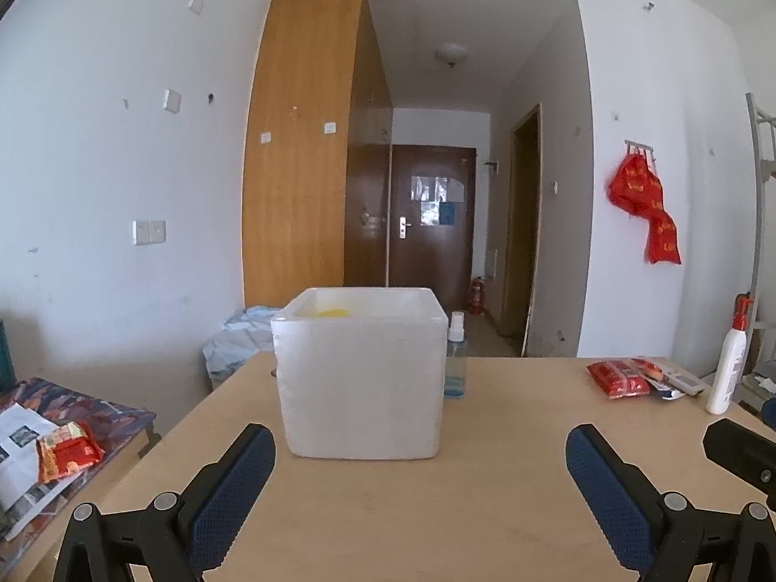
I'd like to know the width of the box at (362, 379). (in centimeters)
16.6 centimeters.
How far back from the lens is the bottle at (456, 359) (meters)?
0.501 meters.
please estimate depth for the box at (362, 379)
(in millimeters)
329 millimeters.
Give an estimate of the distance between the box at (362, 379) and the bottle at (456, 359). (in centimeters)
20.4 centimeters.
